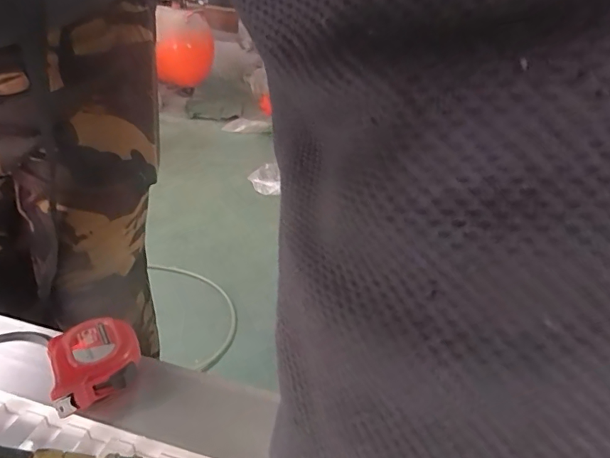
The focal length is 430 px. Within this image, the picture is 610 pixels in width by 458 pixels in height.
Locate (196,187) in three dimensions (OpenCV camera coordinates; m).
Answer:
(-0.461, -0.177, 1.820)

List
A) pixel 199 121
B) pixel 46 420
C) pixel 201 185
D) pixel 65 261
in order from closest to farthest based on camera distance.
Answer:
pixel 46 420
pixel 65 261
pixel 201 185
pixel 199 121

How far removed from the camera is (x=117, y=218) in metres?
0.49

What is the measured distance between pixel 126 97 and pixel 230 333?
0.80 metres

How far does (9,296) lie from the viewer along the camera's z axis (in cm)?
52.2

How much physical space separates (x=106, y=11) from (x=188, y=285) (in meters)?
0.92

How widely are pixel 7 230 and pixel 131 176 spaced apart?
185mm

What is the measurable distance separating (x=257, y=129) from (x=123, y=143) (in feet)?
7.25

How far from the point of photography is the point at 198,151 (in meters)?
2.03

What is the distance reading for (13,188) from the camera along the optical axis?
1.690ft

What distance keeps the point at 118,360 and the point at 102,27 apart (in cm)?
31.2

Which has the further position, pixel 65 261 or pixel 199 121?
pixel 199 121

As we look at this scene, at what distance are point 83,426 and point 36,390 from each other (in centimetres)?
5.4

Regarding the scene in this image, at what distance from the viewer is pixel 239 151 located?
255.4 cm

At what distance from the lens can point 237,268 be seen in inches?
55.73

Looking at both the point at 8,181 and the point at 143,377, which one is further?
the point at 8,181

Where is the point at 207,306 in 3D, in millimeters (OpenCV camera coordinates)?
(-271, 215, 1193)

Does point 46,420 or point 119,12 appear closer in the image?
point 46,420

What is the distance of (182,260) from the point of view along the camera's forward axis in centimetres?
142.3

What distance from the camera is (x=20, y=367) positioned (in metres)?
0.38

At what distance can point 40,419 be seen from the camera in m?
0.35

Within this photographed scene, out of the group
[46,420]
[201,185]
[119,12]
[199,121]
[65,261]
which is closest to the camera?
[46,420]

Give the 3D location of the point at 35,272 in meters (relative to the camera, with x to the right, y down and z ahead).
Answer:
(-0.329, 0.053, 0.522)
